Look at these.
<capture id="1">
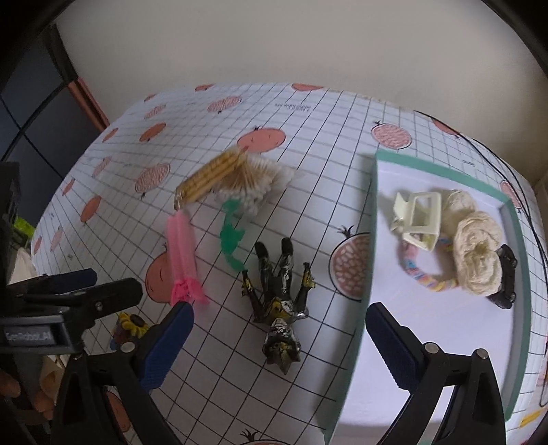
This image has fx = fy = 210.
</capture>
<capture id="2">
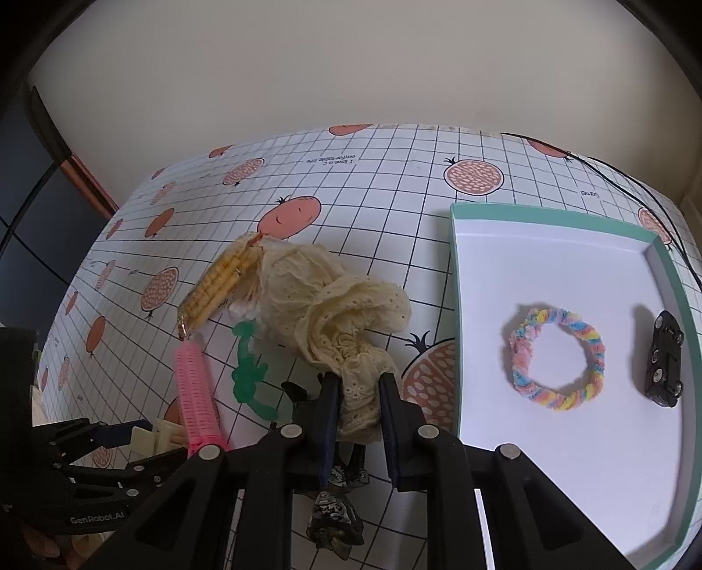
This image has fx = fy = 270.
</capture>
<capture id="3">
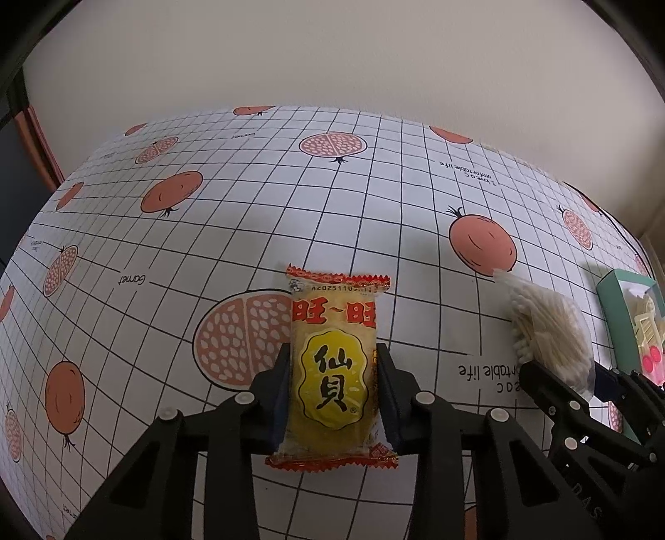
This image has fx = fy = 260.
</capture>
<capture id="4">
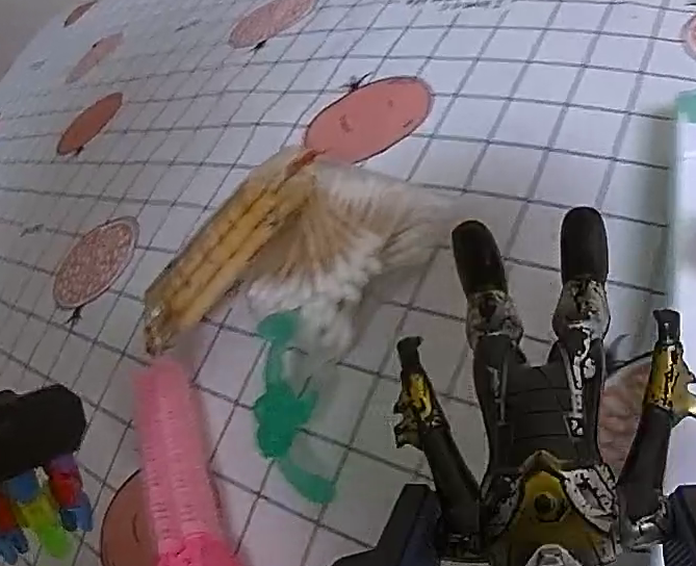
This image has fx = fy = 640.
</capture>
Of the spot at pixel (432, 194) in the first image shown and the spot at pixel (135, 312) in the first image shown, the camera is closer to the spot at pixel (432, 194) in the first image shown.
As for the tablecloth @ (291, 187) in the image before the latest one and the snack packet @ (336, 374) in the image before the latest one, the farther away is the tablecloth.
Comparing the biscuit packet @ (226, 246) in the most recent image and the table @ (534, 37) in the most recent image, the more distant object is the table.
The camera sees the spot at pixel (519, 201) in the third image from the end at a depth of 0.208 m.
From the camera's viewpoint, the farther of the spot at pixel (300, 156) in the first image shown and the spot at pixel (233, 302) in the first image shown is the spot at pixel (300, 156) in the first image shown.
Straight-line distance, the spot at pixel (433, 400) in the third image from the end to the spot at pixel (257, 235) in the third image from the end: 0.163 m.
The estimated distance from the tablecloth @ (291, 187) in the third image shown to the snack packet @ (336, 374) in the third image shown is 0.161 m.
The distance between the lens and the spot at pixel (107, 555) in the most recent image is 0.249 m.
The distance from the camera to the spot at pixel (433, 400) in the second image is 0.149 m.
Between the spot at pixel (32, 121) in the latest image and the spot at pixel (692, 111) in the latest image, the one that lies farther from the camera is the spot at pixel (32, 121) in the latest image.
